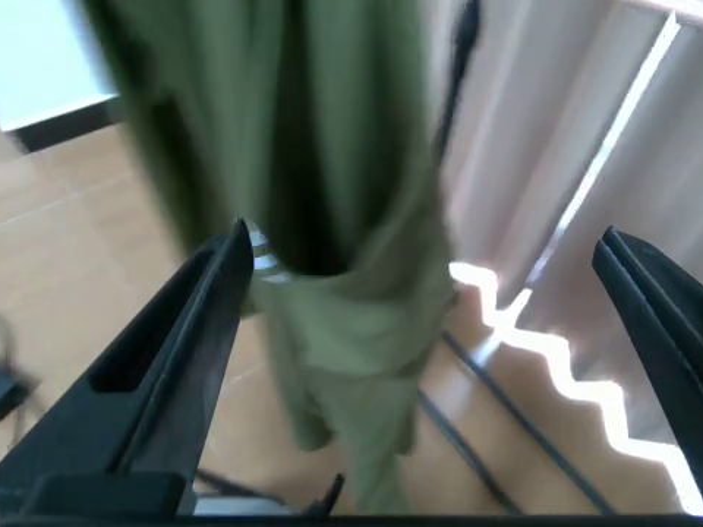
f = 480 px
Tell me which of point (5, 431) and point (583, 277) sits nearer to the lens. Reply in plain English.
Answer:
Of point (5, 431) and point (583, 277), the lower depth value goes to point (583, 277).
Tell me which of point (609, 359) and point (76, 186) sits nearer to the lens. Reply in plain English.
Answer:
Of point (609, 359) and point (76, 186), the lower depth value goes to point (609, 359).
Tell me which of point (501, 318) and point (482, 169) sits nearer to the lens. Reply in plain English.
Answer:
Of point (501, 318) and point (482, 169), the lower depth value goes to point (482, 169).
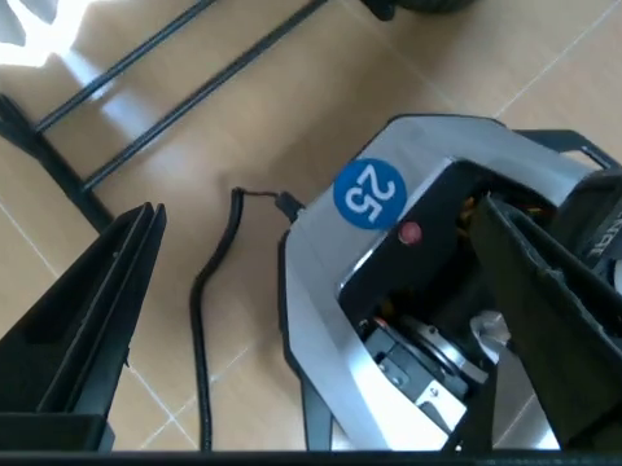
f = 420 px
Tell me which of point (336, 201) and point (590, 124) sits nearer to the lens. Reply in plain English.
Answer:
Of point (336, 201) and point (590, 124), the lower depth value goes to point (336, 201).
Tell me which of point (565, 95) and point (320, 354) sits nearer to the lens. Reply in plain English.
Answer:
Of point (565, 95) and point (320, 354), the lower depth value goes to point (320, 354).
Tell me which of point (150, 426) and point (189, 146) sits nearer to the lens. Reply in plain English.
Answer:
Of point (150, 426) and point (189, 146), the lower depth value goes to point (150, 426).
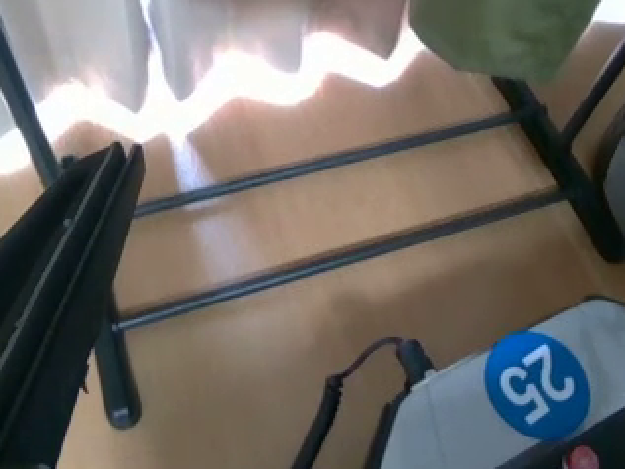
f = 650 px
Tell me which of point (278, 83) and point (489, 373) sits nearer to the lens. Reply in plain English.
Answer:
Of point (278, 83) and point (489, 373), the lower depth value goes to point (489, 373).
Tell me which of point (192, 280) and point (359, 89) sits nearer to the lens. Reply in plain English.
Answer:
Of point (192, 280) and point (359, 89), the lower depth value goes to point (192, 280).
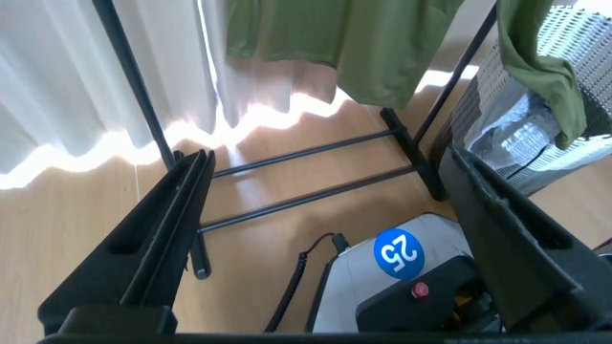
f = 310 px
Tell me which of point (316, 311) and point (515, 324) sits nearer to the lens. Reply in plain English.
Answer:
Of point (316, 311) and point (515, 324), the lower depth value goes to point (515, 324).
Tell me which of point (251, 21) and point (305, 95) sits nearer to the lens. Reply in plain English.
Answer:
Of point (251, 21) and point (305, 95), the lower depth value goes to point (251, 21).
